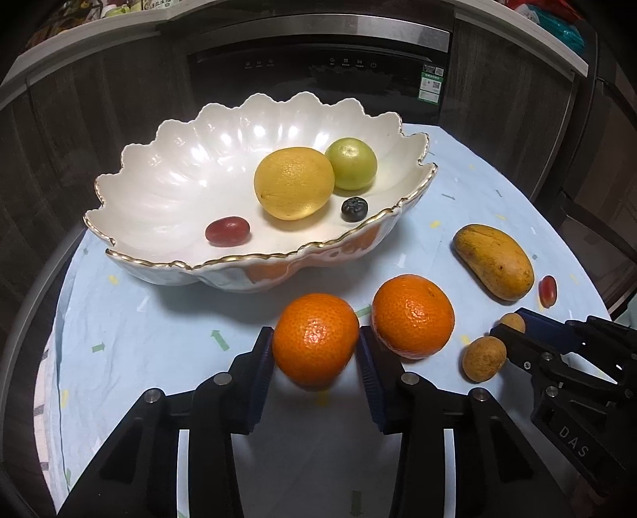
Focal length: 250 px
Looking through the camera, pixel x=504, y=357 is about 4.0 inches away.
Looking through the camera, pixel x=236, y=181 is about 9.0 inches away.
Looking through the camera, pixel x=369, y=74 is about 14.2 inches away.
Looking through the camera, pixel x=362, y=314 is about 5.7 inches away.
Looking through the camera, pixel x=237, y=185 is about 8.7 inches away.
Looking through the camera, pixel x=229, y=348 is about 5.1 inches away.
